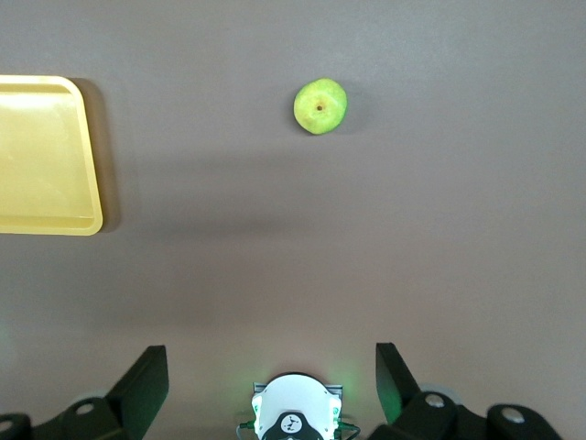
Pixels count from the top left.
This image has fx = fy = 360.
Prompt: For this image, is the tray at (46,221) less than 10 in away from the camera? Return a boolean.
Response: False

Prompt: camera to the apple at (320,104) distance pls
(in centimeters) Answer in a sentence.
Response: The range from the camera to the apple at (320,104) is 49.9 cm.

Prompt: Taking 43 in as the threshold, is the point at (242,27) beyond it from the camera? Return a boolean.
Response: False

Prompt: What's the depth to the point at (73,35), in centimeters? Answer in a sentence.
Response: The point at (73,35) is at a depth of 54.7 cm.

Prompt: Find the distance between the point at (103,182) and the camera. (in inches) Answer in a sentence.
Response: The point at (103,182) appears at a camera distance of 24.5 in.

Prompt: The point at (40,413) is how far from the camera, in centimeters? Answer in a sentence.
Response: In this image, the depth of the point at (40,413) is roughly 81.4 cm.

